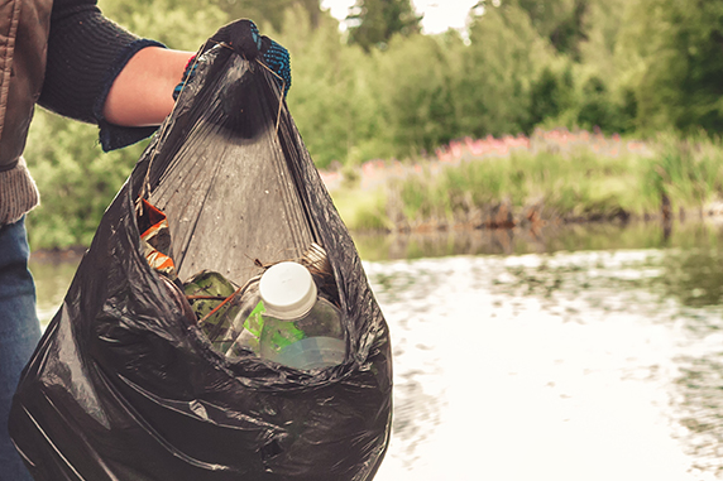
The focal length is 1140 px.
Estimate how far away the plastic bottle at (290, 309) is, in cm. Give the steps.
Opposite edges: (234, 344), (346, 344)
True size: about 11.6 cm
Size in pixels = 346 - 234 = 112 px
Distance = focal length * true size / size in pixels = 1140 * 11.6 / 112 = 118.1 cm
